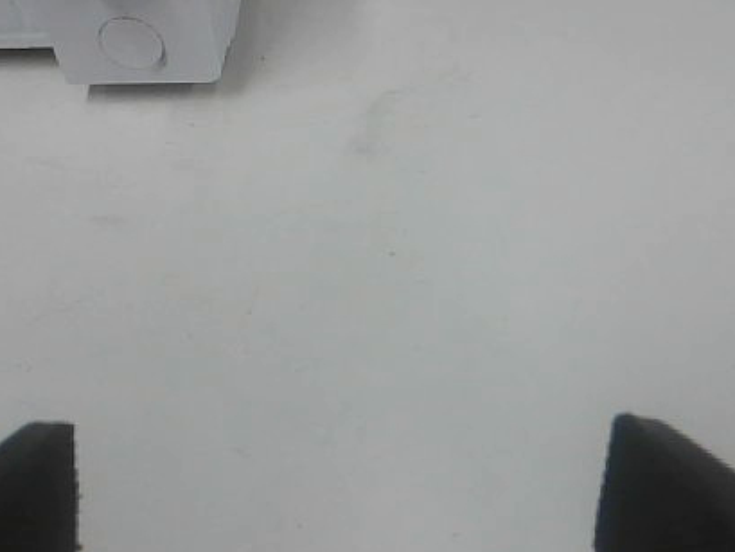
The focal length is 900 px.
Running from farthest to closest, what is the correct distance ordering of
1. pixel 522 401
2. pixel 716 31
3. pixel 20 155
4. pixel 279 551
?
pixel 716 31
pixel 20 155
pixel 522 401
pixel 279 551

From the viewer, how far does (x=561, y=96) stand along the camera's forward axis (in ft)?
1.739

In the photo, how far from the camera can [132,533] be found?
14.77 inches

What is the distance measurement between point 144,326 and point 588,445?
0.215 meters

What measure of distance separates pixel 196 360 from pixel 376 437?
95 millimetres

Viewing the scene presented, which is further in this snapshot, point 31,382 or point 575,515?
point 31,382

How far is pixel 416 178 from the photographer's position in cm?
49.2

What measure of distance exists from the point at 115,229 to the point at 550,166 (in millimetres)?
239

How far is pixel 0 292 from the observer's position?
45.4cm

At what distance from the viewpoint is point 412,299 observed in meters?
0.443

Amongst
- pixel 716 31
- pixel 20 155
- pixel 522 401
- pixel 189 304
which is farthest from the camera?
pixel 716 31

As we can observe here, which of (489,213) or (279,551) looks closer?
(279,551)

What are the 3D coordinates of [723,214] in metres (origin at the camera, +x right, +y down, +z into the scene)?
(0.183, -0.032, 0.470)

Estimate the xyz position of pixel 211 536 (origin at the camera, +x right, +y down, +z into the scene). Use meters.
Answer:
(-0.065, 0.108, 0.373)

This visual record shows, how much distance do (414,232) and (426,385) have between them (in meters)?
0.092

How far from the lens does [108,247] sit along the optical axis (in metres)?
0.470

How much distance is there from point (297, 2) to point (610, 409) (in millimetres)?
345

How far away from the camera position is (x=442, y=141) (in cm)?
51.0

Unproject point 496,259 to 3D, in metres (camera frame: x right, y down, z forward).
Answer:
(0.065, -0.008, 0.456)

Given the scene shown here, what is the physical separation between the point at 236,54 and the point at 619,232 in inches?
10.31

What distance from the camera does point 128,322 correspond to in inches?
17.31

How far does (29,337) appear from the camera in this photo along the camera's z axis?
43.7 centimetres

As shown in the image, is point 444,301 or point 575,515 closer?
point 575,515
